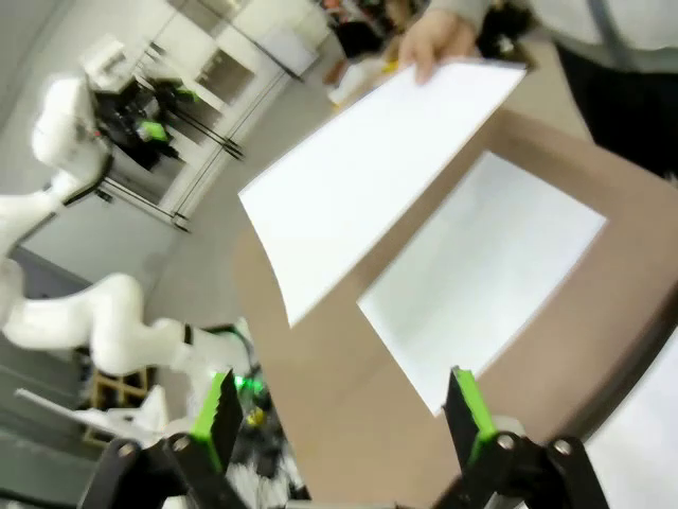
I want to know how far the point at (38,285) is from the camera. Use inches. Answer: 143.9 inches.
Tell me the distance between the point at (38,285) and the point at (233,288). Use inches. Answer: 123.5 inches.
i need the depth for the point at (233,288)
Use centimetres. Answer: 265.7 centimetres.
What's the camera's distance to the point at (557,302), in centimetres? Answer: 35.8 centimetres.
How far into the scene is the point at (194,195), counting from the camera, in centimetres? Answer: 412.9 centimetres.
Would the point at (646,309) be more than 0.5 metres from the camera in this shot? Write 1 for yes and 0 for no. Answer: 0
